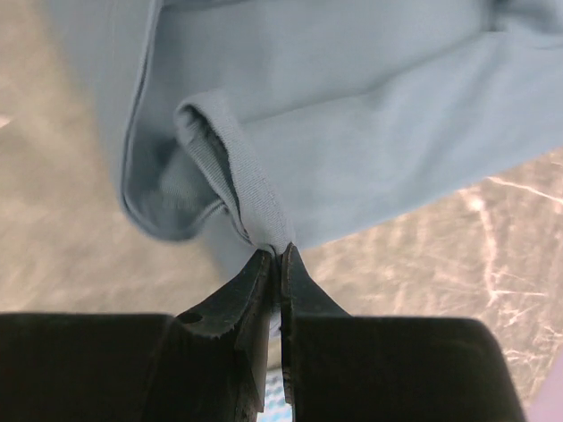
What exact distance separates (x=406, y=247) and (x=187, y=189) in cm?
22.7

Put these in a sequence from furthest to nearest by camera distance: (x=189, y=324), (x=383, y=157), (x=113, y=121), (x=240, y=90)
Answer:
(x=383, y=157), (x=240, y=90), (x=113, y=121), (x=189, y=324)

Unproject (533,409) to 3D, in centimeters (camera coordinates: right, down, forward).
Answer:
(40.5, 32.0, 55.3)

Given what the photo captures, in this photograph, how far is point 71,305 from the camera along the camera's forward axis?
0.246 metres

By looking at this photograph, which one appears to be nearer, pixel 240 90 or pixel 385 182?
pixel 240 90

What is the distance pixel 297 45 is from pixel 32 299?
0.785 feet

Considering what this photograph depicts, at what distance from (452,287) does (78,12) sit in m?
0.383

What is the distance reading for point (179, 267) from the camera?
258 millimetres

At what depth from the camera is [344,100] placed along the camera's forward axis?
9.46 inches

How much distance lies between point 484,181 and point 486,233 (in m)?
0.061

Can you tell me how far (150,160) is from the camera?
6.72 inches

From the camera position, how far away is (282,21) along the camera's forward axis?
0.681 feet

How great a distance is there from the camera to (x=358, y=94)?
241mm

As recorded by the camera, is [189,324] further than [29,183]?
No

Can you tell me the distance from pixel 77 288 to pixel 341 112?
0.219 m

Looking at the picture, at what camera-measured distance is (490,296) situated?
391 millimetres

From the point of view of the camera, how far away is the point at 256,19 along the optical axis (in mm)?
203

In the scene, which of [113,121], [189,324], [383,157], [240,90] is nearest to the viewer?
[189,324]

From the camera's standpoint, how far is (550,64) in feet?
0.912

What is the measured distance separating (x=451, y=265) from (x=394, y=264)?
2.81 inches

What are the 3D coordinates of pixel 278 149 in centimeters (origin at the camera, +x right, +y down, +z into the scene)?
(-0.2, -4.2, 24.2)

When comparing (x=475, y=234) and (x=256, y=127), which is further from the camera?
(x=475, y=234)

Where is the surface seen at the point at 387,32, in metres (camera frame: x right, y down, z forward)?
(0.070, -0.118, 0.228)
